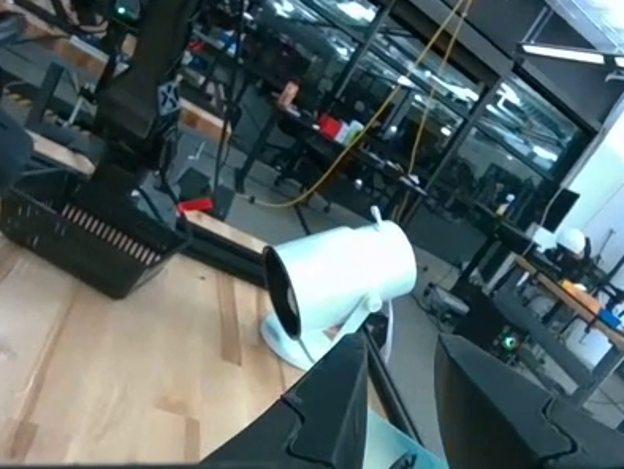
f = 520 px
For my lab report, what is the width of the white cylinder at [341, 266]?
8.9 centimetres.
Find the distance between the black slotted basket at [84, 230] and the camera.
47.0 centimetres.
Distance, the black slotted basket at [84, 230] to the white cylinder at [341, 266]?
24.7 centimetres.
